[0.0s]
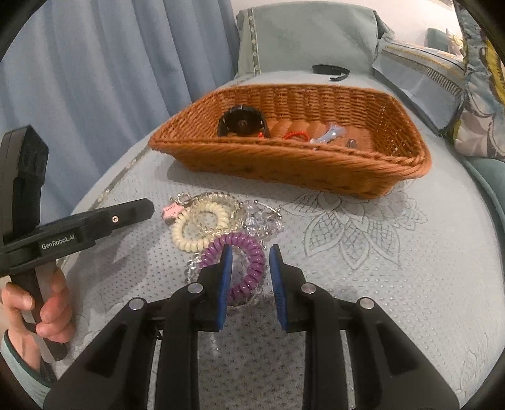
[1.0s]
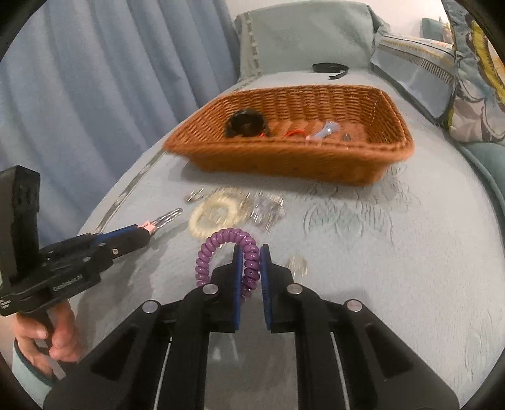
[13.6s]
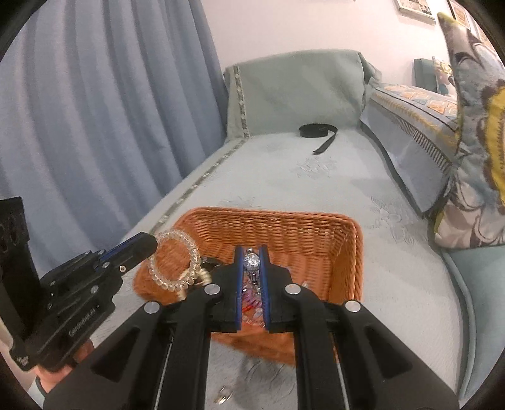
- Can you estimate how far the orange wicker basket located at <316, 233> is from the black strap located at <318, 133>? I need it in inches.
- Around 27.1 in.
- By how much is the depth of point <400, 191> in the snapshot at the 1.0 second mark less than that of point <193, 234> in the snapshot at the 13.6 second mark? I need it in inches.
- 7.0 in.
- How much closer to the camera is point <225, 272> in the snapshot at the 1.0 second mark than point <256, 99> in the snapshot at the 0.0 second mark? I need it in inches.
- 7.4 in.
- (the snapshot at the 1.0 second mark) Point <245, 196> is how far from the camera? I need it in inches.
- Around 8.4 in.
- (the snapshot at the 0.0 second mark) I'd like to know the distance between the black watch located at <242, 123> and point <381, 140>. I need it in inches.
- Around 6.7 in.
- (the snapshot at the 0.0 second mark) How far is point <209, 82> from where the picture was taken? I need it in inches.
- Around 29.7 in.
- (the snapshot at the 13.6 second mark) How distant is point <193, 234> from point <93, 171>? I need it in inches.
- Around 15.6 in.
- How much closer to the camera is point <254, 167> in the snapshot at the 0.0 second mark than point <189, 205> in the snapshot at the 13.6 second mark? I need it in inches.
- 12.9 in.
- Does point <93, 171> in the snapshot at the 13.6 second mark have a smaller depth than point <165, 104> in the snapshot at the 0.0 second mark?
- Yes.
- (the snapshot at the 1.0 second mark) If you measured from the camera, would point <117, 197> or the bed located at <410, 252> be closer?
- The bed located at <410, 252>.
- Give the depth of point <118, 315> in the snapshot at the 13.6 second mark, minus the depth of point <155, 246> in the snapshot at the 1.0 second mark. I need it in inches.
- 1.9 in.
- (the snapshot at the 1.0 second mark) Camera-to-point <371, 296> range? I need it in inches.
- Around 4.3 in.
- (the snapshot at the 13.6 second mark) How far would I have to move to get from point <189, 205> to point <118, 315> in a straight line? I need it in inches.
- Around 13.2 in.
